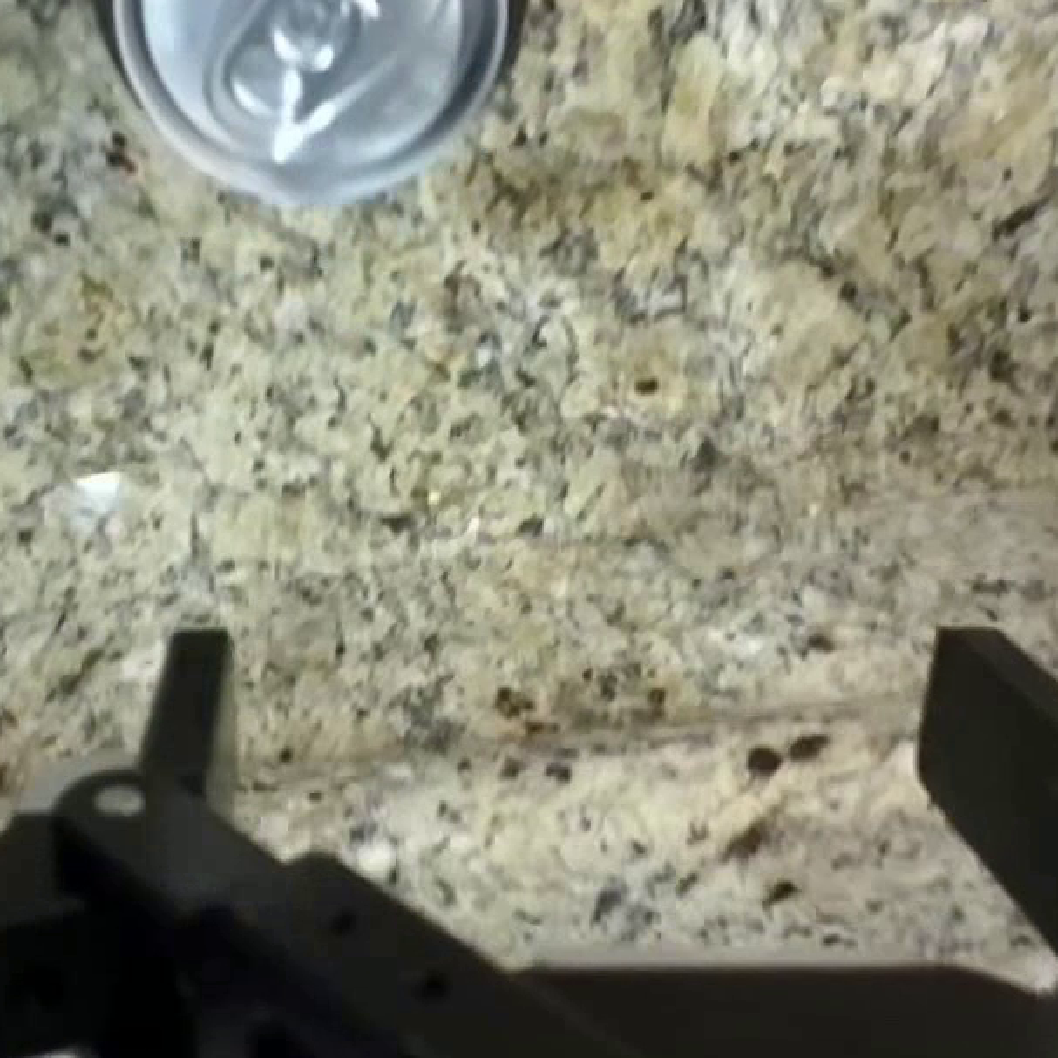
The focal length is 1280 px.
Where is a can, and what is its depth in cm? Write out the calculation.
Location: (314, 40)
Edges: (119, 65), (509, 65)
Span in the image = 509 - 119 = 390 px
True span: about 5.6 cm
Distance = focal length * true span / span in the image = 1280 * 5.6 / 390 = 18.4 cm
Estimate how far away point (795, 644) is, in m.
0.353
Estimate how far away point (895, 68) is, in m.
0.305
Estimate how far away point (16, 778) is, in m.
0.359
